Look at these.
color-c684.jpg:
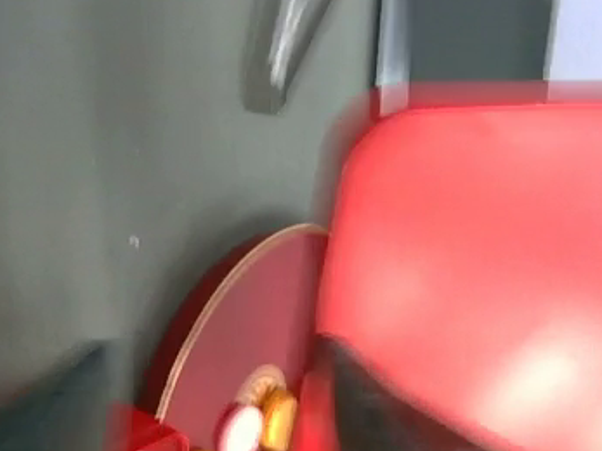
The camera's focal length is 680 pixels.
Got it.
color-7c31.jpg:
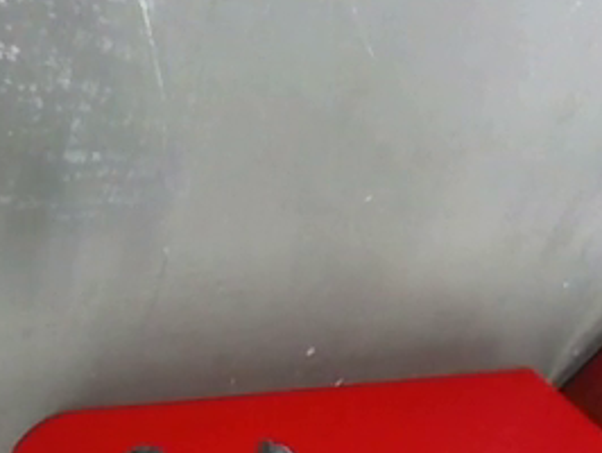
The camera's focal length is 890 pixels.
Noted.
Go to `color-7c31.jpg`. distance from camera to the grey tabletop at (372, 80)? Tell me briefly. About 18.6 cm from the camera.
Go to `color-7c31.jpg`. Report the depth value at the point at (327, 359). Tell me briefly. About 23.3 cm.
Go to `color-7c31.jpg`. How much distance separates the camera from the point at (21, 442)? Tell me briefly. 18.2 cm, roughly.
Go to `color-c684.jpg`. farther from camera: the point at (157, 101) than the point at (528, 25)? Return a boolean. False
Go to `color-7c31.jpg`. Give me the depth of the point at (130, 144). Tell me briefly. 15.9 cm, roughly.
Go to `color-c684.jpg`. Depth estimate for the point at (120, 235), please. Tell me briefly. Around 37.6 cm.
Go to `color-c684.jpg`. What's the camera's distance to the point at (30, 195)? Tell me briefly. The camera is 31.8 cm from the point at (30, 195).
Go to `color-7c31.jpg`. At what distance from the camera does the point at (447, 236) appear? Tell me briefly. Roughly 23.3 cm from the viewpoint.
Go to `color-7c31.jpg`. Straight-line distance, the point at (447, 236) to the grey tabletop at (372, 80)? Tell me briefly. They're about 6.1 cm apart.
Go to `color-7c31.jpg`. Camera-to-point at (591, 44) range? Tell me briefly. It's about 22.3 cm away.
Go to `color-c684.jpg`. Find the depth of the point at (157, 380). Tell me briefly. It's about 40.1 cm away.
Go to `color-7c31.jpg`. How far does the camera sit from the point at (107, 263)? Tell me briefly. 17.1 cm from the camera.
